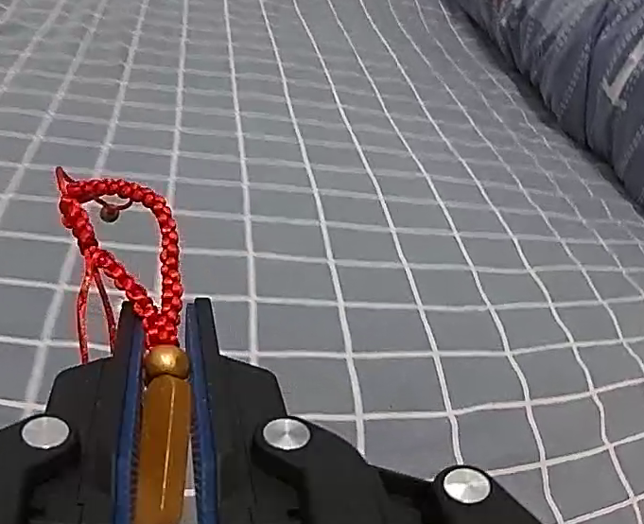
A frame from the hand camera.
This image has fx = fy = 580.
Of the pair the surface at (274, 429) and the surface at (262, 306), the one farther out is the surface at (262, 306).
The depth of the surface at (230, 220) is 0.356 m.
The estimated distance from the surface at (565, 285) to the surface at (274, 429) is 0.359 m.
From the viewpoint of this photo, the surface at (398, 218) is 0.406 m away.
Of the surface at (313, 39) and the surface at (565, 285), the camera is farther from the surface at (313, 39).
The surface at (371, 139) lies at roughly 0.491 m from the camera.
